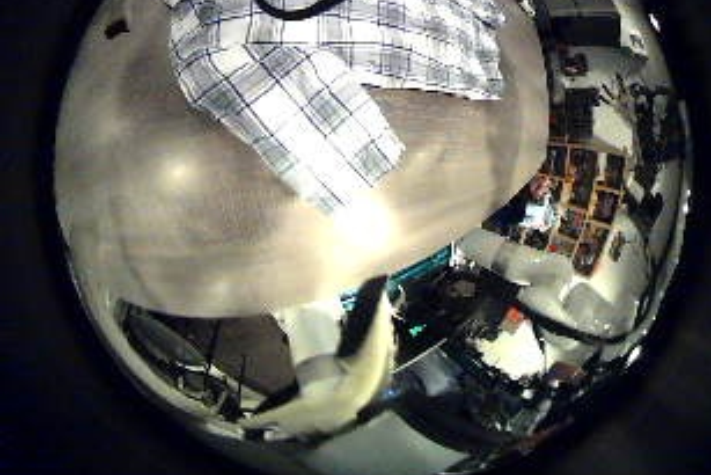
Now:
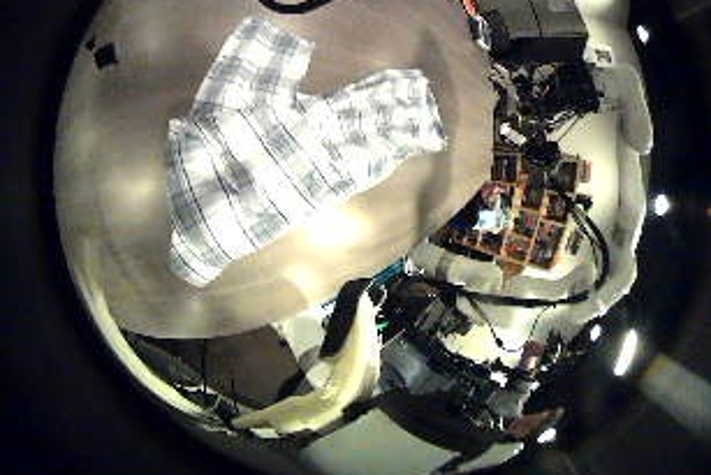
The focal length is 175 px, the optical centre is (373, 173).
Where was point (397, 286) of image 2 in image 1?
[438, 281]
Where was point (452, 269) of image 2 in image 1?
[514, 261]
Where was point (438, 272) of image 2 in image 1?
[496, 264]
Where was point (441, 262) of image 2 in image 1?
[500, 252]
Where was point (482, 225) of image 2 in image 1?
[530, 222]
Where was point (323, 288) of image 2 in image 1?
[339, 274]
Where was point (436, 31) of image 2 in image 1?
out of view
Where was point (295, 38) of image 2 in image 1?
out of view
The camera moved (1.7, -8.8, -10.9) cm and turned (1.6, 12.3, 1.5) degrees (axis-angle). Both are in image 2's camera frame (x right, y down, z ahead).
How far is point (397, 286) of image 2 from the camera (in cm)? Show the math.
Same point in image 1: (438, 281)
Lens distortion: too large to triangulate
Depth by eye ≈ 59.1 cm
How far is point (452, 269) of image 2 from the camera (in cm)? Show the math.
Same point in image 1: (514, 261)
Lens distortion: too large to triangulate
Depth by eye ≈ 46.4 cm
